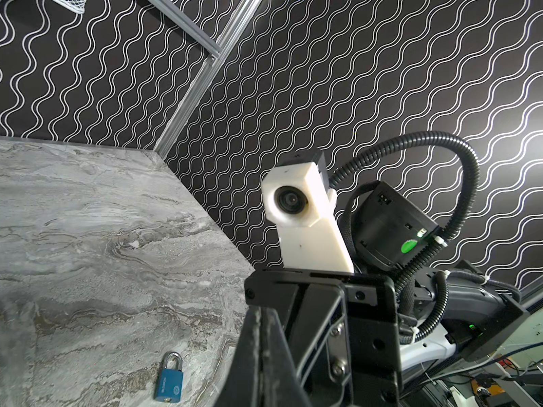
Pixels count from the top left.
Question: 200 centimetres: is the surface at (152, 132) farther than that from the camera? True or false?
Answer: false

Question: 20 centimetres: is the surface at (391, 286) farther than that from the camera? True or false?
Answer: false

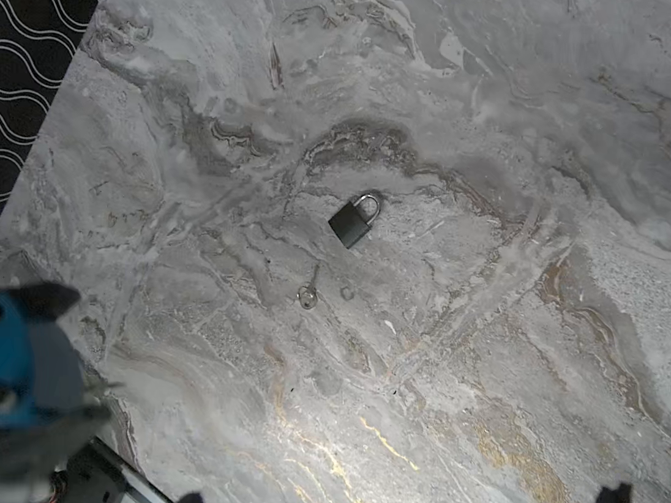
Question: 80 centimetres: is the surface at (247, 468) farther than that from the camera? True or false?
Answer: false

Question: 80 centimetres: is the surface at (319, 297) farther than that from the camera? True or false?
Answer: false

